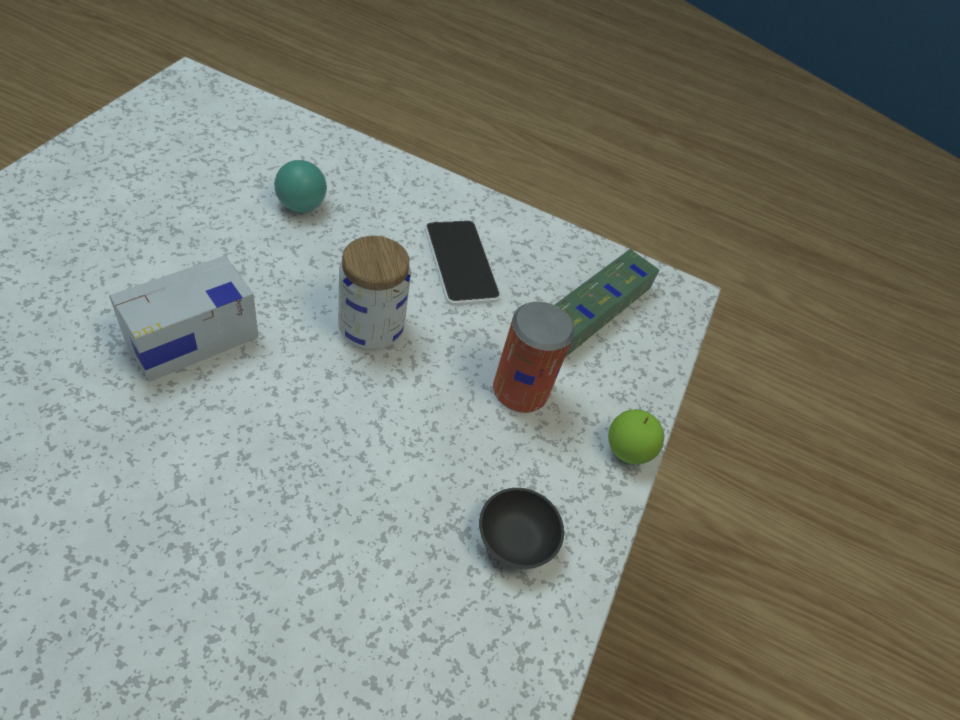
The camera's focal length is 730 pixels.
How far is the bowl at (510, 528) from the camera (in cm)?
72.1
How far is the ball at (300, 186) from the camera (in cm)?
91.2
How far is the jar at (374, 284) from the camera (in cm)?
82.8
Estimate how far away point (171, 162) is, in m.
0.98
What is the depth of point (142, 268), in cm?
86.2
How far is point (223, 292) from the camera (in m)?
0.76
